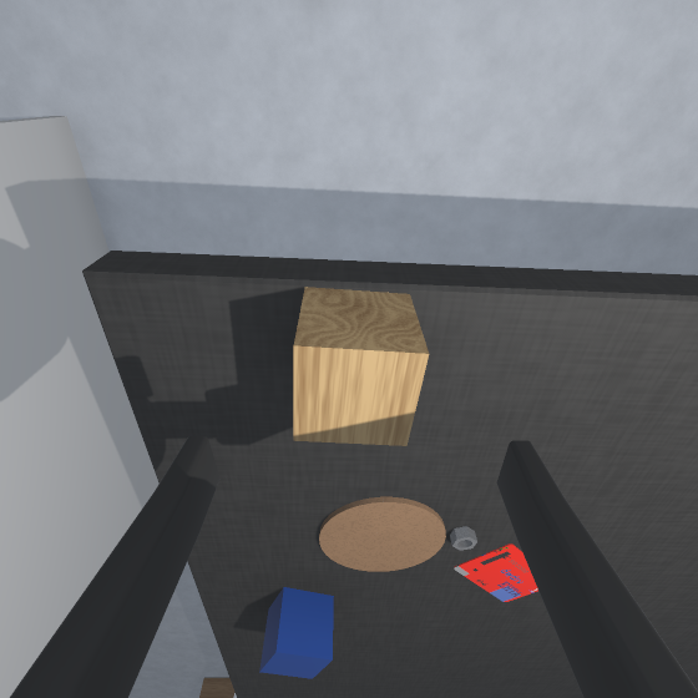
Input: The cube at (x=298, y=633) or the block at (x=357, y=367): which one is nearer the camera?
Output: the block
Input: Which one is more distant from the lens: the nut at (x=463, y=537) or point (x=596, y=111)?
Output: point (x=596, y=111)
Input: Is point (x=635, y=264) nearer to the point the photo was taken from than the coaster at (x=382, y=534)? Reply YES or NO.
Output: NO
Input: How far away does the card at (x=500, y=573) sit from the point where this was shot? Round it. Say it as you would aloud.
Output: thirty-two centimetres
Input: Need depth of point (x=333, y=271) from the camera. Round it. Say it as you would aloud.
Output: eighteen centimetres
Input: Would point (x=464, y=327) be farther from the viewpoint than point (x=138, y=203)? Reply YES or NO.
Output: NO
